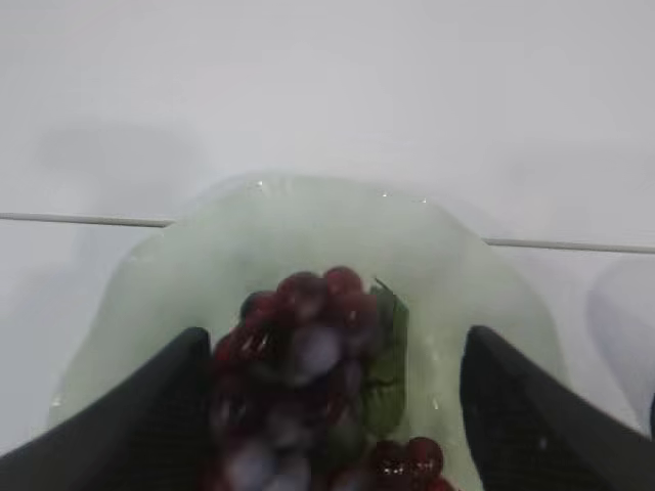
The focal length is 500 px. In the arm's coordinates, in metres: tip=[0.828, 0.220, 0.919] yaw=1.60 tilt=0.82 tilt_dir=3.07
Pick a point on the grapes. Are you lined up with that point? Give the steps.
Grapes: pixel (307, 347)
Where the gripper would land if lowered vertically: (312, 402)
Gap right in the image ≈ -0.004 m
Gap up in the image ≈ 0.016 m
Image right, in the arm's axes = (cos(yaw), sin(yaw)) = (cos(1.60), sin(1.60)) = (-0.029, 1.000)
Image up, in the arm's axes = (-sin(yaw), cos(yaw)) = (-1.000, -0.029)
Move = gap right × image right + gap up × image up = -0.004 × (-0.029, 1.000) + 0.016 × (-1.000, -0.029) = (-0.016, -0.004) m
New position = tip + move = (0.828, 0.220) + (-0.016, -0.004) = (0.812, 0.216) m
Length of the move = √((-0.016)² + (-0.004)²) = 0.016 m
Lined up (within 0.02 m)? 0.016 < 0.02, so yes
